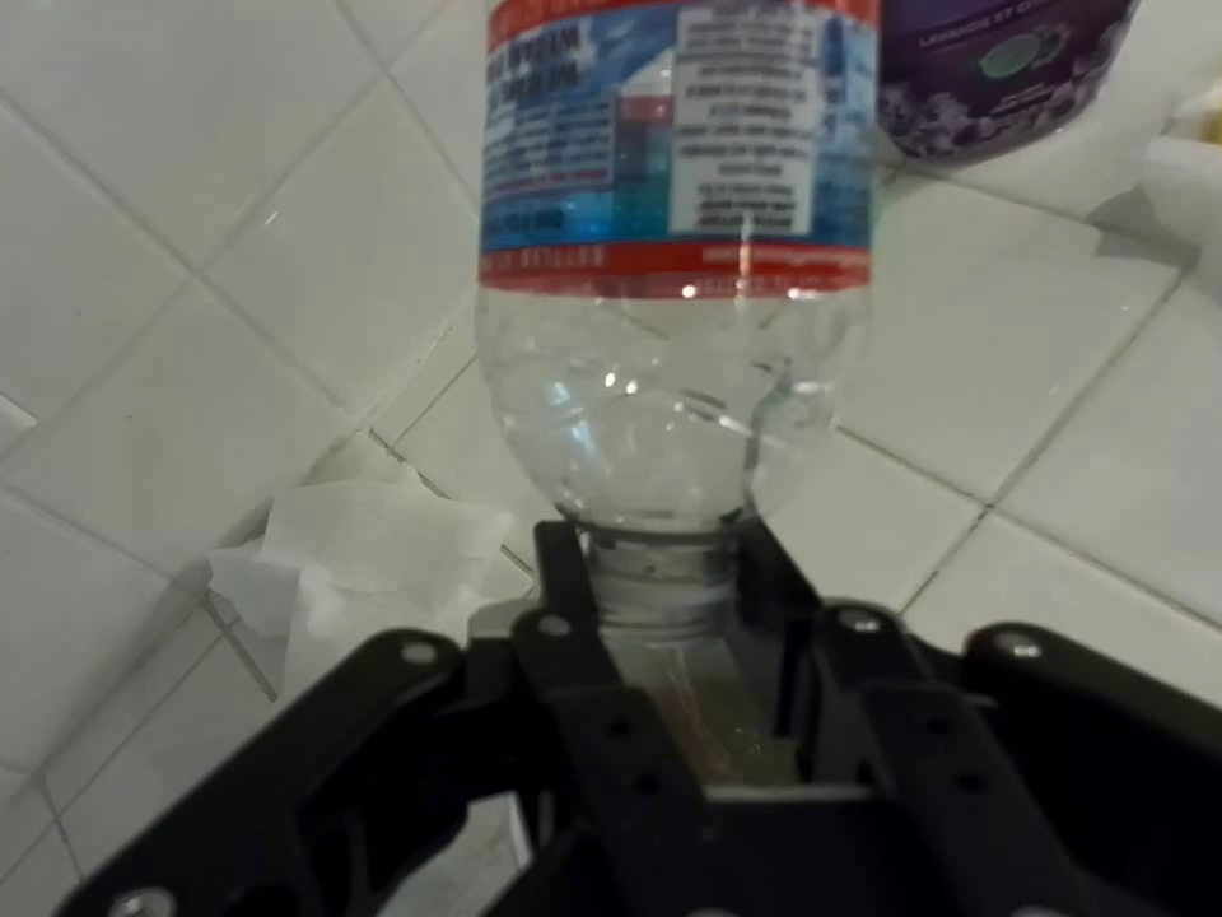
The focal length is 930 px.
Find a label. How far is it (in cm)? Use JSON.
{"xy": [679, 119], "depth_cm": 12.7}
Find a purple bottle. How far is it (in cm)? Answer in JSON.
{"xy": [996, 68], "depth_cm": 32.4}
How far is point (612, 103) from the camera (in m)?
0.13
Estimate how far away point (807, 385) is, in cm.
14.1
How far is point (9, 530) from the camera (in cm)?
35.6
